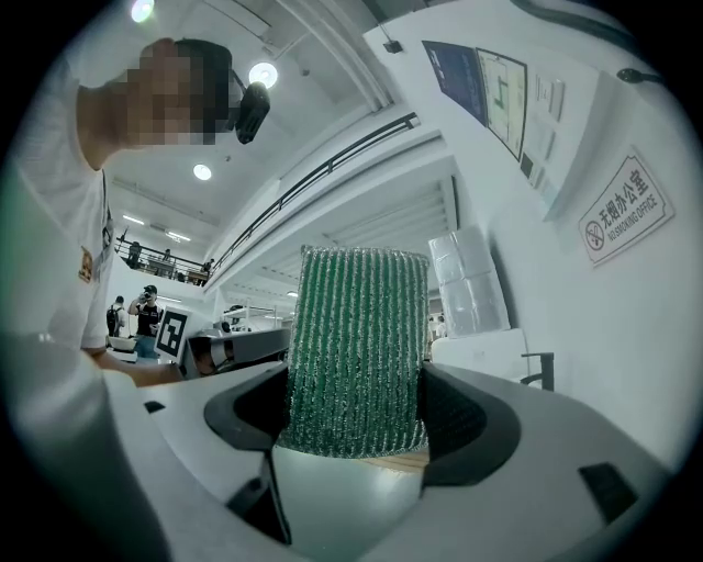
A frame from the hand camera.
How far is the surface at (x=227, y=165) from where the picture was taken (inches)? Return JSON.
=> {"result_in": 121.0}
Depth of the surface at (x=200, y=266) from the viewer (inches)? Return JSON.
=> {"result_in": 185.3}
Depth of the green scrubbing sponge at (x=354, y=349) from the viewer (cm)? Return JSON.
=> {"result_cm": 7.6}
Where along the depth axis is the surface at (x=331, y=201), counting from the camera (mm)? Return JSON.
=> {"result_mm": 1704}
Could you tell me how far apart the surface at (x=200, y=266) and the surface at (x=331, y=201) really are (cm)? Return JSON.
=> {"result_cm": 608.1}
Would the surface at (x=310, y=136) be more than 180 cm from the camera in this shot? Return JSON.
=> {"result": true}
